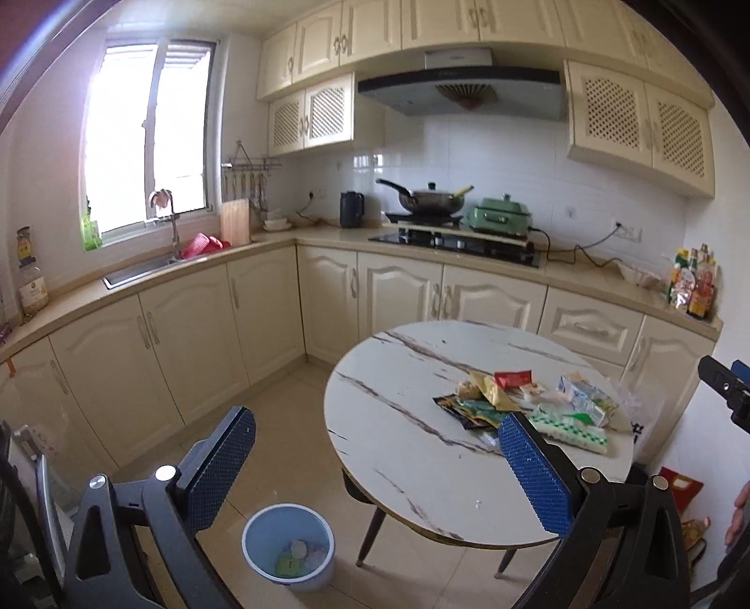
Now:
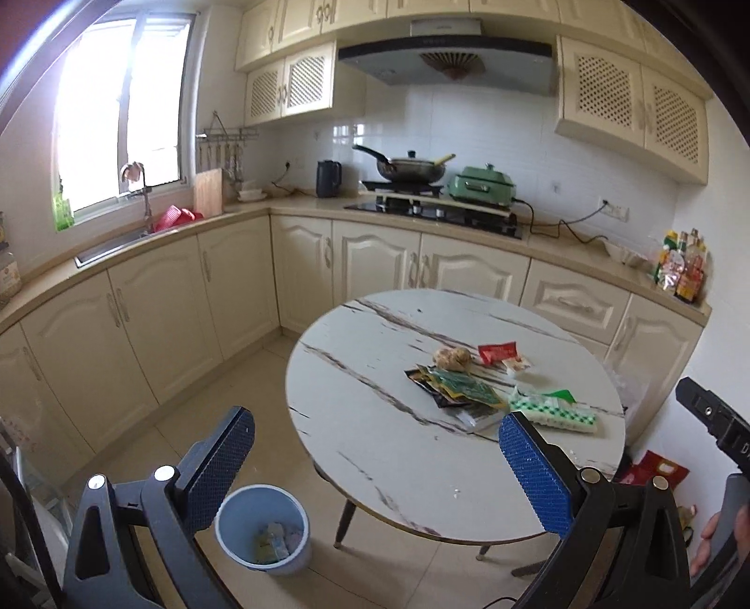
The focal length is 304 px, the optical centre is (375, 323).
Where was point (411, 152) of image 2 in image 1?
[431, 184]
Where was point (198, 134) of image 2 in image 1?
[223, 163]
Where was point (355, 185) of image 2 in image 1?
[377, 216]
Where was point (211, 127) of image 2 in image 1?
[235, 157]
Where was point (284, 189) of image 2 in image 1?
[308, 219]
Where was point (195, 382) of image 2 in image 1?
[223, 399]
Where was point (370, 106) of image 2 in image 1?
[389, 137]
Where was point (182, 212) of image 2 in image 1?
[210, 240]
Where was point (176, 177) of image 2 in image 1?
[202, 204]
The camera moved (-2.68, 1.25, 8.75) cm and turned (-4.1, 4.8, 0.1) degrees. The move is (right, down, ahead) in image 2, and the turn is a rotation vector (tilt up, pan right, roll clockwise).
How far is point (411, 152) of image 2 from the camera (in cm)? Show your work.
Same point in image 1: (431, 184)
Lens distortion: too large to triangulate
Depth ≈ 131.7 cm
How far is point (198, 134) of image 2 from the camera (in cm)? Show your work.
Same point in image 1: (223, 163)
Lens distortion: too large to triangulate
Depth ≈ 141.1 cm
